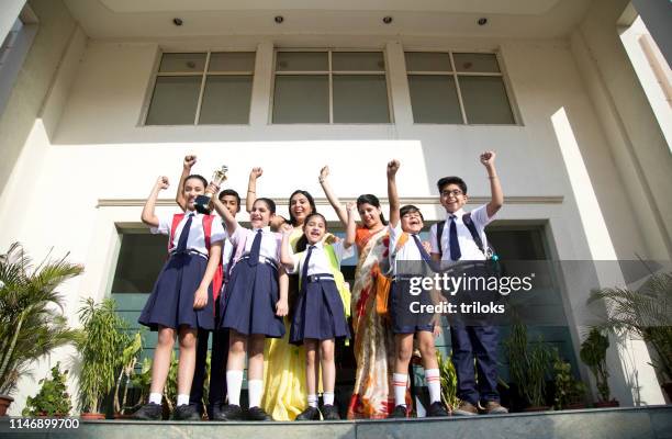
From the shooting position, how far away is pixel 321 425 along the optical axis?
251cm

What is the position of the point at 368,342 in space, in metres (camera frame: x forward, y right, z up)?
(3.42, 0.25, -0.93)

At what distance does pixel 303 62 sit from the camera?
23.5ft

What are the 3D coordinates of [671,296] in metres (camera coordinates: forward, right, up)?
(4.38, 3.26, -0.75)

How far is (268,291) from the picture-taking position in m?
3.29

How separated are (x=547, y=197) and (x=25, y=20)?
7065 millimetres

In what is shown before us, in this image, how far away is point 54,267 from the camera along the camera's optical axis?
4684mm

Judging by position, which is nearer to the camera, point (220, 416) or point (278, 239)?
point (220, 416)

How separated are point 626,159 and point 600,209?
2.53 ft

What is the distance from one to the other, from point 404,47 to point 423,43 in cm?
32

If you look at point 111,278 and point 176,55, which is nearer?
point 111,278

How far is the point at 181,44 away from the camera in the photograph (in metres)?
7.17

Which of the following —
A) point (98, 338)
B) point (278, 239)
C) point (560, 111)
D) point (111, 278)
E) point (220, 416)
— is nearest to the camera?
point (220, 416)

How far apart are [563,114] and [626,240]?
2.00m

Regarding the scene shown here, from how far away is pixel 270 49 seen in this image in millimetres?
7078

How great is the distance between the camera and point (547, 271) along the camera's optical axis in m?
5.43

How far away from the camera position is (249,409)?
298 cm

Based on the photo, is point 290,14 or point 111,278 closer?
point 111,278

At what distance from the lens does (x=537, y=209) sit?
5.62 metres

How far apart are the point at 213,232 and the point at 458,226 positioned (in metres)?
1.92

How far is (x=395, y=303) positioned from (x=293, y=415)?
111 cm

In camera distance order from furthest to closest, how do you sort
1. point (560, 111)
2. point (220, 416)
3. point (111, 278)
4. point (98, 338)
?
1. point (560, 111)
2. point (111, 278)
3. point (98, 338)
4. point (220, 416)

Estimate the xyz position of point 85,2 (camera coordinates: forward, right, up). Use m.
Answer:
(6.52, -3.62, 3.13)
